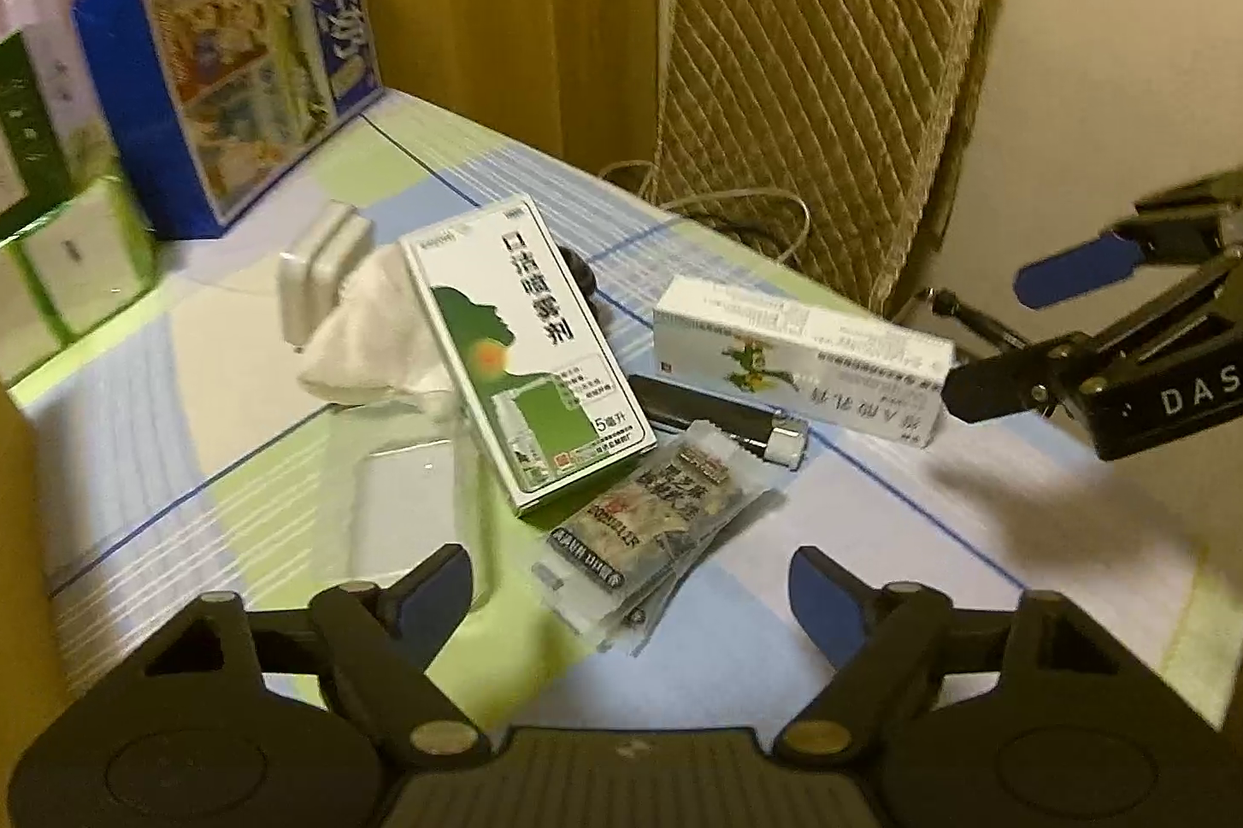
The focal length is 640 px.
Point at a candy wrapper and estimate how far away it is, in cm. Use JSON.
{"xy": [613, 566], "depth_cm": 19.6}
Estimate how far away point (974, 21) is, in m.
0.49
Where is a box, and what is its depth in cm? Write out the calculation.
Location: (542, 384)
Edge pixels: (454, 379), (591, 311)
Size in pixels = sqrt((591 - 454)**2 + (379 - 311)**2) = 153 px
Actual size ~ 5.6 cm
Depth = focal length * actual size / size in pixels = 640 * 5.6 / 153 = 23.4 cm
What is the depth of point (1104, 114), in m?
0.48
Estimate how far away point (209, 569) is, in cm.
21.7
